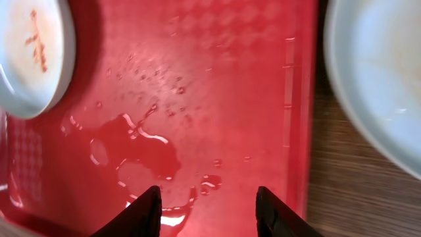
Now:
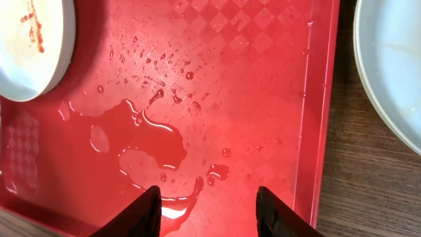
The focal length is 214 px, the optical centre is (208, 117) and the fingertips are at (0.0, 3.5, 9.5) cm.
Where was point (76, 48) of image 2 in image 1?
[76, 67]
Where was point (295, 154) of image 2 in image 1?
[283, 163]
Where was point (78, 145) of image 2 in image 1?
[79, 158]
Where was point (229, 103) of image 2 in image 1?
[219, 116]
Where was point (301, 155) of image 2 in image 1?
[289, 164]
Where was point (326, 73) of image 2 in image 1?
[308, 85]
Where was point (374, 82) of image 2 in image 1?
[351, 94]
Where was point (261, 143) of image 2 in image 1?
[250, 153]
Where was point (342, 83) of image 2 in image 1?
[323, 95]
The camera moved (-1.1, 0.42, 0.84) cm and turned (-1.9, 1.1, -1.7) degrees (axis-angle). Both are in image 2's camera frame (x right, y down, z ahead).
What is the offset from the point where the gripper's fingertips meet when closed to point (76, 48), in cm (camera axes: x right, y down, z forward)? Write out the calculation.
Match in image 1: (76, 67)
Lens distortion: small
With the camera's turn undone = (76, 67) rotated by (1.9, -1.1, 1.7) degrees = (71, 55)
Shift in y = 55 − 48 = 7 px, too small to triangulate
Depth by eye ≈ 23.1 cm
Right of the camera ≈ -14.5 cm
Down from the camera ≈ -7.5 cm
Offset = (right, down, depth) − fingertips = (-14.5, -7.5, 23.1) − (0.0, 3.5, 9.5) = (-14.5, -11.0, 13.6) cm
Is that point where the fingertips would close? no
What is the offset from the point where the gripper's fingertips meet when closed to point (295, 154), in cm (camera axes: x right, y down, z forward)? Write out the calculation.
Match in image 1: (283, 163)
Lens distortion: small
With the camera's turn undone = (283, 163) rotated by (1.9, -1.1, 1.7) degrees = (277, 157)
Shift in x = 277 − 295 = -18 px
Pixels from centre = 277 − 208 = 69 px
Depth = (focal length × move right − pixels from centre × move ahead) ÷ shift = (214 × (-1.1) − 69 × 0.84) ÷ (-18) = (-235.4 − 57.96) ÷ (-18) = -293.36 ÷ (-18) = 16.3 cm
Right of the camera = (x − centre x) × depth ÷ focal length = (295 − 208) × 16.3 ÷ 214 = 6.6 cm
Down from the camera = (y − centre y) × depth ÷ focal length = (154 − 117) × 16.3 ÷ 214 = 2.8 cm
Offset = (right, down, depth) − fingertips = (6.6, 2.8, 16.3) − (0.0, 3.5, 9.5) = (6.6, -0.7, 6.8) cm
Is that point where the fingertips would close? no
